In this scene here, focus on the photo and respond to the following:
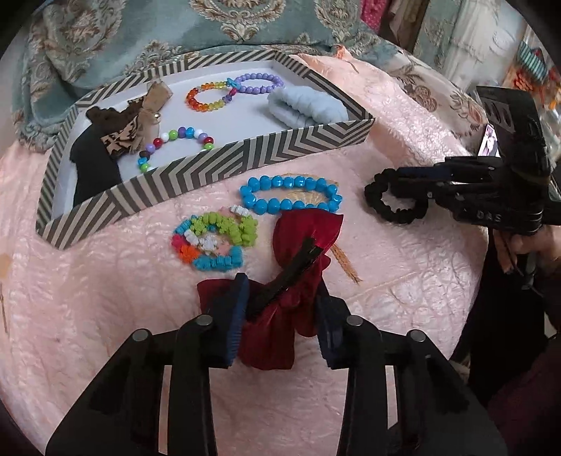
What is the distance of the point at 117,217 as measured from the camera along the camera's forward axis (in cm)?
13.0

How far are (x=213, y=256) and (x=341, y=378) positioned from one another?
0.367 ft

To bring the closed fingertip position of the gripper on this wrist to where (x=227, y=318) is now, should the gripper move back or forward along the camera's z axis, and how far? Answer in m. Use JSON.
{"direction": "back", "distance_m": 0.048}

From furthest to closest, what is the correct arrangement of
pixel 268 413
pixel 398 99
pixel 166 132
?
pixel 398 99 > pixel 166 132 > pixel 268 413

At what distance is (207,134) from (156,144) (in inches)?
2.04

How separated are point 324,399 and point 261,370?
0.144 ft

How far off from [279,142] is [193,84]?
0.20 meters

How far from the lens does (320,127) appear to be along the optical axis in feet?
0.54

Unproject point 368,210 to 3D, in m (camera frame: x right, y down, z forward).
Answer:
(0.076, -0.016, 0.169)

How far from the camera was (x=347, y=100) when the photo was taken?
211 mm

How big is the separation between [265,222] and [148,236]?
8.6cm

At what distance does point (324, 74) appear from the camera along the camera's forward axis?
1.007 ft

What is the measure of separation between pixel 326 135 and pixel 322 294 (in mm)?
140

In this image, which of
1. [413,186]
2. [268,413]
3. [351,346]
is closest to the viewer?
[351,346]

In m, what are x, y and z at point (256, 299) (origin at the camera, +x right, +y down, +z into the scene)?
(-0.011, 0.037, 0.110)

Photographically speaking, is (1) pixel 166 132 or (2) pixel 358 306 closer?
(2) pixel 358 306

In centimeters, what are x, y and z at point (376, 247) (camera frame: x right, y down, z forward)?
(7.5, 1.4, 15.2)

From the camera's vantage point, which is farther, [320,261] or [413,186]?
[413,186]

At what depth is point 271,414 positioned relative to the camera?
9.0 cm

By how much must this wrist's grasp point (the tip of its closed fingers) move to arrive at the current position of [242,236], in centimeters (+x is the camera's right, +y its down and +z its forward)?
(-2.3, -3.0, 1.0)

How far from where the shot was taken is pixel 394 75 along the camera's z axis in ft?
1.42

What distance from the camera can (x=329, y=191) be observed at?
16.6 cm

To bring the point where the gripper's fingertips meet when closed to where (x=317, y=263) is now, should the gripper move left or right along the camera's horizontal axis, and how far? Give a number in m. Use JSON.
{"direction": "right", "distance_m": 0.022}

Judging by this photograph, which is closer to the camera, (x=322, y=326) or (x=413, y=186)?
(x=322, y=326)

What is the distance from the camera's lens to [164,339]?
0.07 metres

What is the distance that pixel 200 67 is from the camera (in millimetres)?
239

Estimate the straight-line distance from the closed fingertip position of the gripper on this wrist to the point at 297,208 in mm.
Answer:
57
